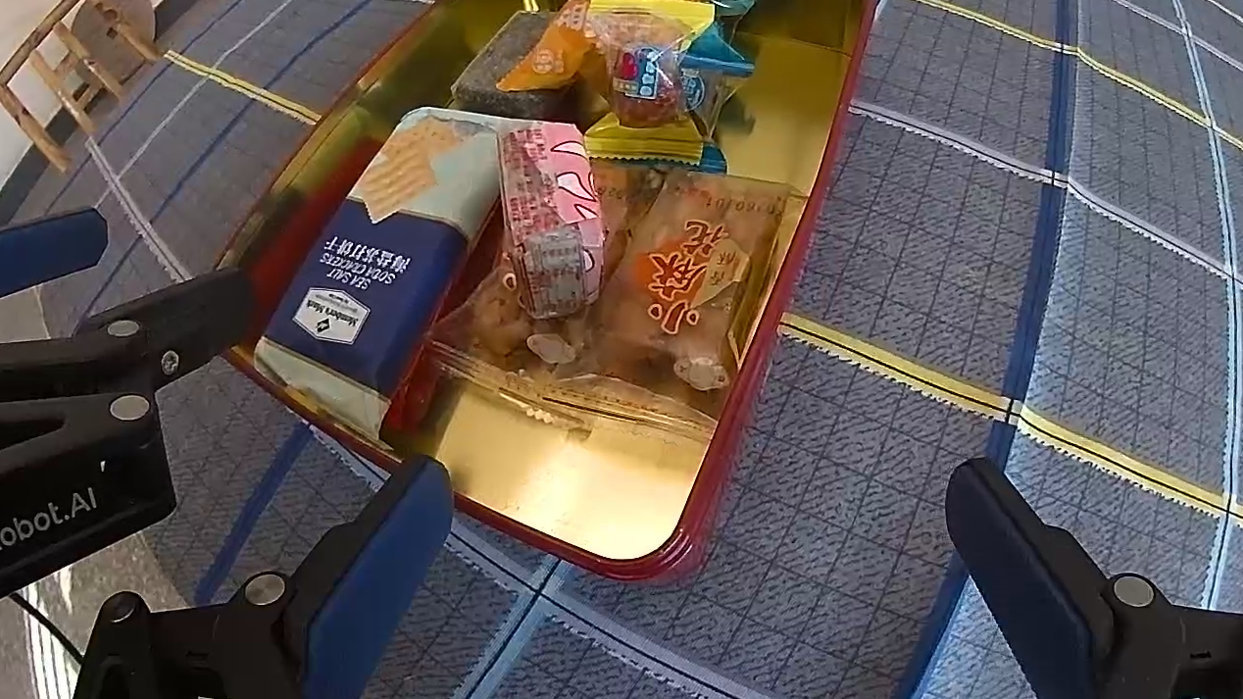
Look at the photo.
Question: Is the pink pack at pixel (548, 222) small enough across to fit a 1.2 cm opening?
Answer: no

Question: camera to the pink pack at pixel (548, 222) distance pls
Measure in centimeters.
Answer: 14.8 cm

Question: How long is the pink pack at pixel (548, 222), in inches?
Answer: 2.2 in

